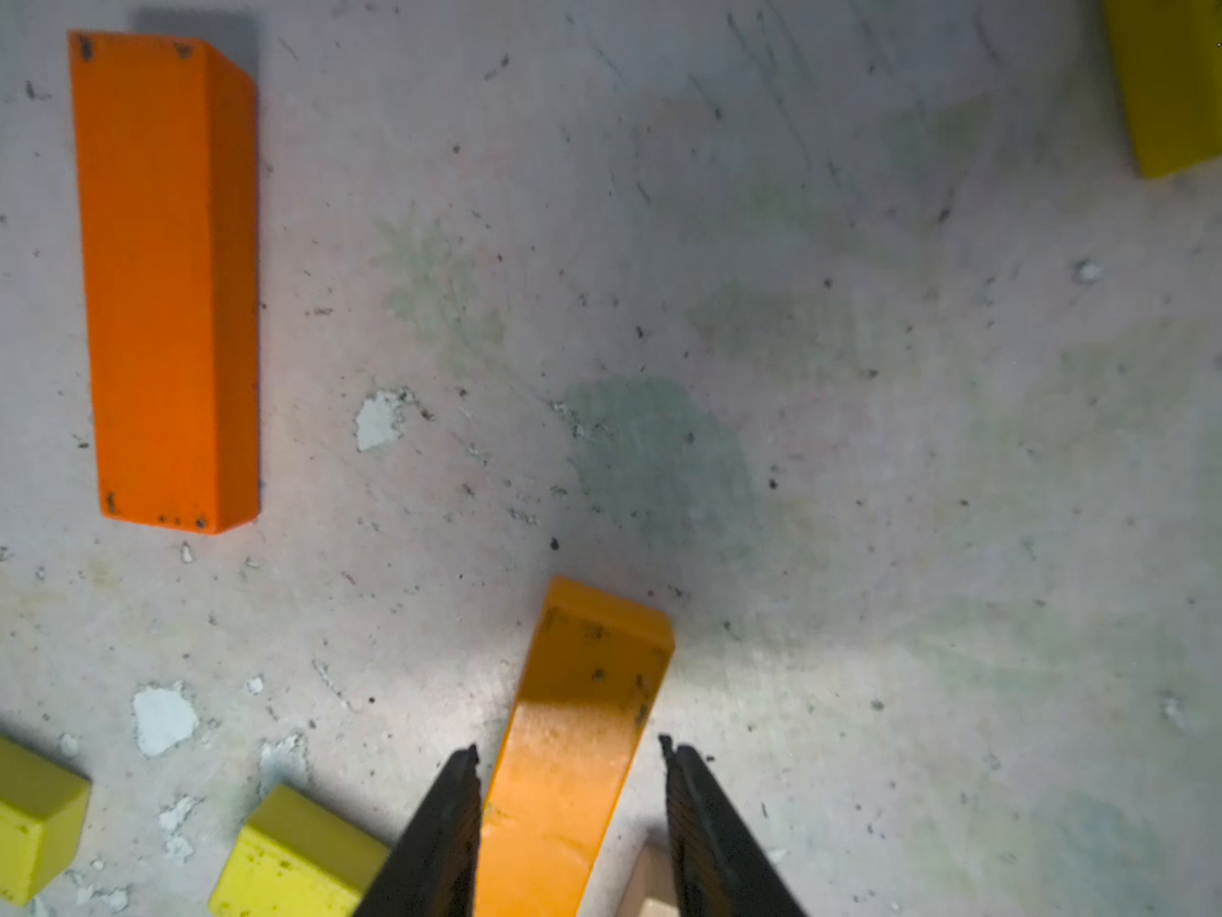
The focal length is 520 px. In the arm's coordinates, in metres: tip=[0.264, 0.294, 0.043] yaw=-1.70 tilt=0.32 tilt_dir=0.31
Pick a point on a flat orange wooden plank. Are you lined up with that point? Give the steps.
Flat orange wooden plank: pixel (576, 698)
Where the gripper would land: (572, 717)
Offset right in the image ≈ 0.000 m
Offset up in the image ≈ 0.004 m
Image right, in the arm's axes = (cos(yaw), sin(yaw)) = (cos(-1.70), sin(-1.70)) = (-0.129, -0.992)
Image up, in the arm's axes = (-sin(yaw), cos(yaw)) = (0.992, -0.129)
Move = offset right × image right + offset up × image up = 0.000 × (-0.129, -0.992) + 0.004 × (0.992, -0.129) = (0.004, -0.001) m
Target = tip + move = (0.264, 0.294) + (0.004, -0.001) = (0.268, 0.293) m
Distance to move = √(0.004² + (-0.001)²) = 0.004 m
Lined up (within 0.02 m)? 0.004 < 0.02, so yes
